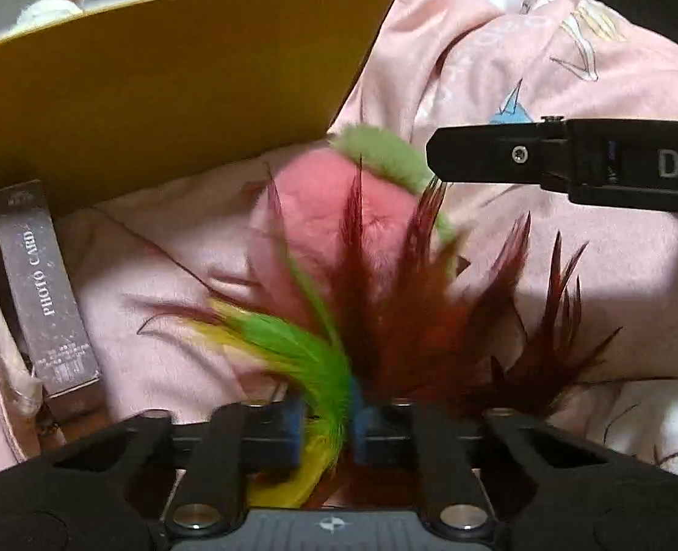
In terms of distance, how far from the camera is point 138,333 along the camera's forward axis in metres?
0.18

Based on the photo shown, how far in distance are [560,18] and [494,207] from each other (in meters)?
0.14

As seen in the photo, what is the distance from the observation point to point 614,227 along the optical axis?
0.17 metres

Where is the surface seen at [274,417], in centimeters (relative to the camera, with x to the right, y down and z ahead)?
(-1.5, 3.4, 10.4)

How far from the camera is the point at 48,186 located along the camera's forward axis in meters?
0.17

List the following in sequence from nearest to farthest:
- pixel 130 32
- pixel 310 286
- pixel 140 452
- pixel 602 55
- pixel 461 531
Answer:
1. pixel 461 531
2. pixel 140 452
3. pixel 130 32
4. pixel 310 286
5. pixel 602 55

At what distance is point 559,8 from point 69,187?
11.70 inches

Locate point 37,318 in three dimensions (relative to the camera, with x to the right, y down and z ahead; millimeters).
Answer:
(-103, 15, 131)

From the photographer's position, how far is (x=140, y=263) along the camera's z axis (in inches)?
7.73

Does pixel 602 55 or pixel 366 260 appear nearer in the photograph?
pixel 366 260

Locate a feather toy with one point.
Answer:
(323, 362)

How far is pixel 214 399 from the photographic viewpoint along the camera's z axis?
17.7cm

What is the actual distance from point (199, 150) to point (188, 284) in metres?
0.07

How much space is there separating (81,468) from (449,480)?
67 mm

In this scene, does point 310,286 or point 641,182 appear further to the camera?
point 310,286

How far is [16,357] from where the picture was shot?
11.3 cm

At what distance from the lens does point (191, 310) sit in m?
0.19

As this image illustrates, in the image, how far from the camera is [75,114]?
0.14m
